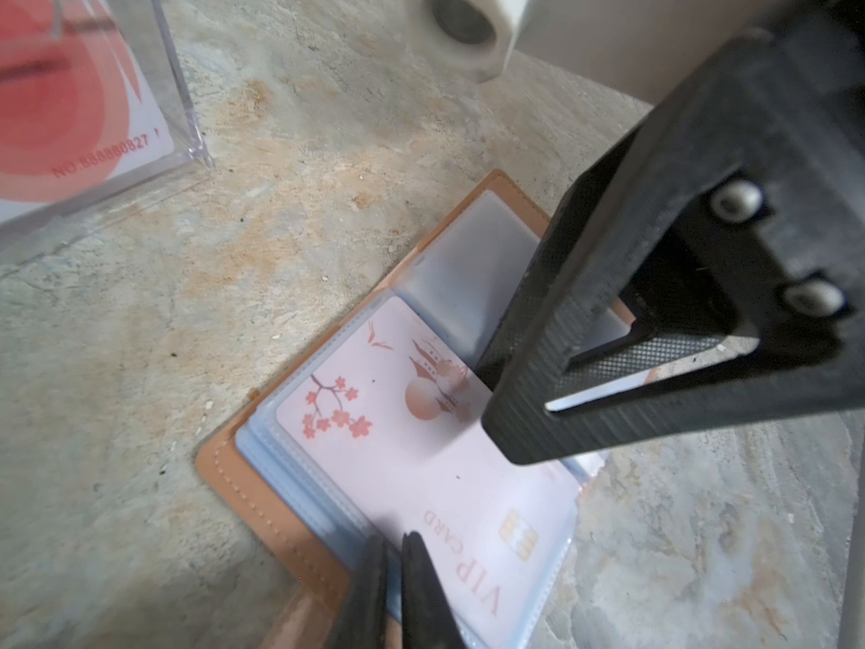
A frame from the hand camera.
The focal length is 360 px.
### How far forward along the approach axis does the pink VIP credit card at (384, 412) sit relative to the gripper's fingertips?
Estimated 29 millimetres.

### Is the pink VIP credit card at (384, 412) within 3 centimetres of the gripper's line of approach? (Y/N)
Y.

